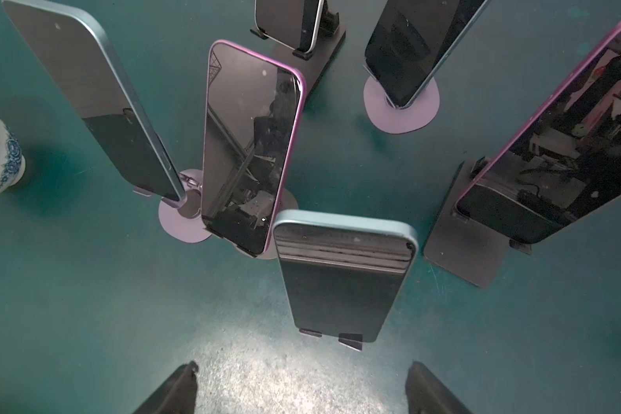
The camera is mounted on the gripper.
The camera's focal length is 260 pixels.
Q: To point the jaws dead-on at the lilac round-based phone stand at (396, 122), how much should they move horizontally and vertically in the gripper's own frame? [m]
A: 0.113m right / 0.052m up
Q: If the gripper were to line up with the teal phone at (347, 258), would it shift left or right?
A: Right
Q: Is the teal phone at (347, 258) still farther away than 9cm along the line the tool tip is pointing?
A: No
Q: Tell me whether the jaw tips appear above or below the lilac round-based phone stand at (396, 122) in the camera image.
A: Below
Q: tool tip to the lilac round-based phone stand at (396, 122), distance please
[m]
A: 0.289m
